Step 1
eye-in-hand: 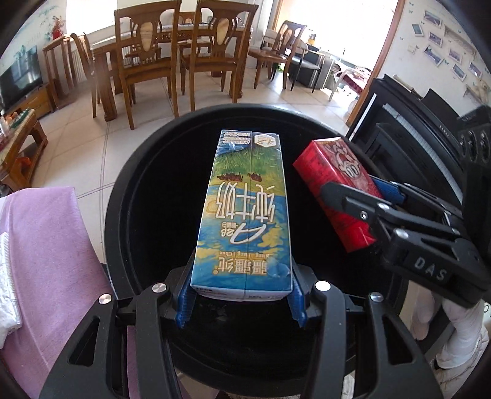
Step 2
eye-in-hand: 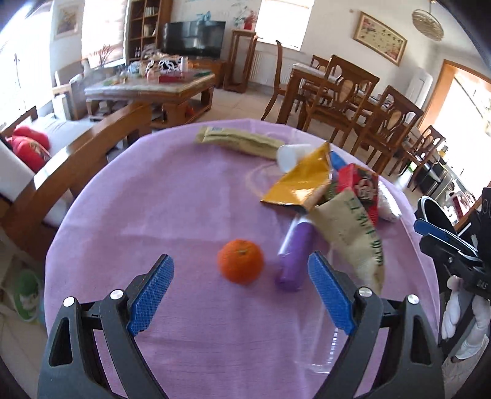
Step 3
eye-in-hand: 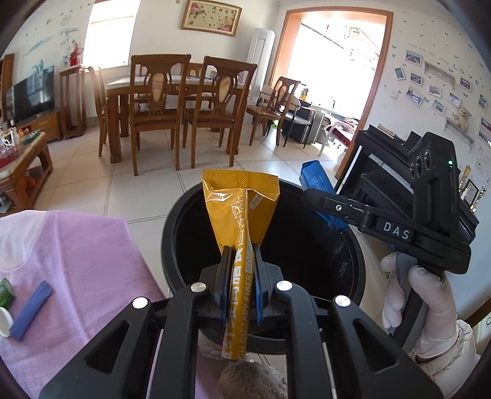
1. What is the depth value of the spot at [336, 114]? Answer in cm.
about 339.6 centimetres
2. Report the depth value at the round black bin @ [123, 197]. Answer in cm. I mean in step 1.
about 11.2 centimetres
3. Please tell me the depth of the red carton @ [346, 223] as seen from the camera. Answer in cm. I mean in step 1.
about 13.2 centimetres
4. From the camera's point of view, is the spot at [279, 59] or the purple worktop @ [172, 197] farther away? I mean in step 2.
the spot at [279, 59]
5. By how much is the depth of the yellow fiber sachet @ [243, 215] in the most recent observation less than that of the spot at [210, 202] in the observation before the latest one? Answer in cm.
9.9 centimetres
